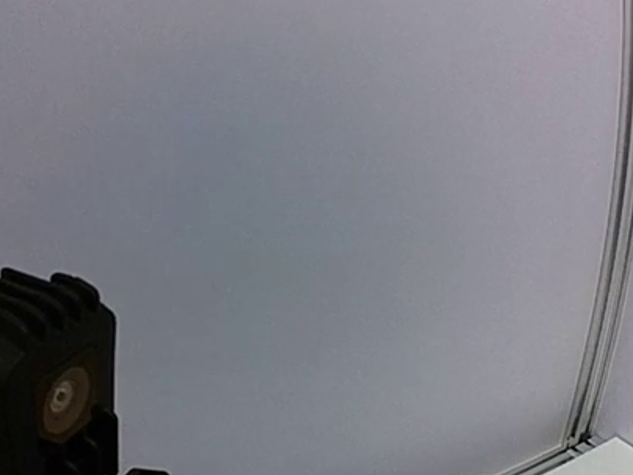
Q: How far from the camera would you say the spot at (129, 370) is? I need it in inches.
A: Approximately 16.7 in.
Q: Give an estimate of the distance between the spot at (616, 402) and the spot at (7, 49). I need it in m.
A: Roughly 0.817 m in a straight line.
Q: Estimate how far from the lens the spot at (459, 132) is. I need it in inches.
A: Close to 19.6 in.
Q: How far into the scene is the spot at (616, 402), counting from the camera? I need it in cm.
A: Somewhere near 65.4 cm.
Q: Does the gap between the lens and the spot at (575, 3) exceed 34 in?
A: No.
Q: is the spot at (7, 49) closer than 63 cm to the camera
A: Yes.
